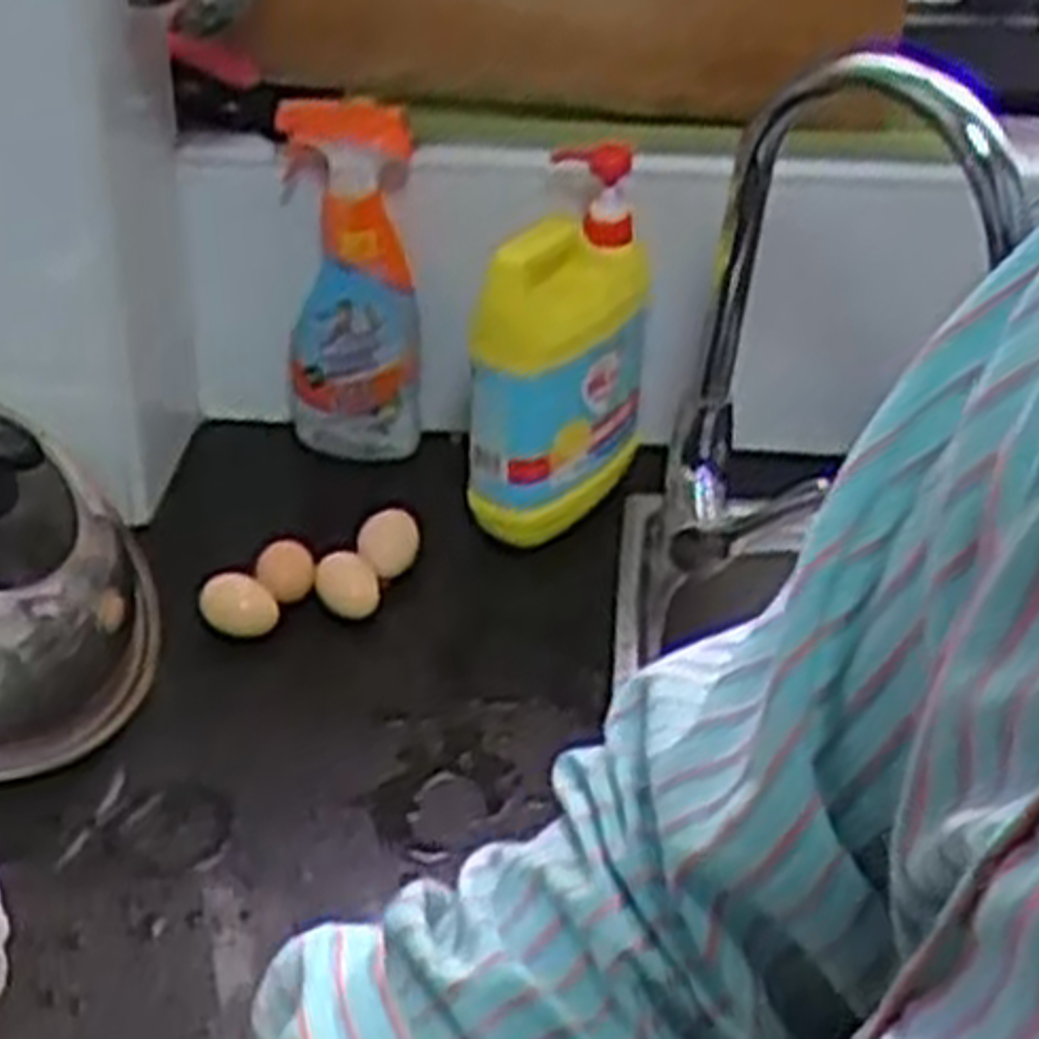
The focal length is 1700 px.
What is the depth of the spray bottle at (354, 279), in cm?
122.6
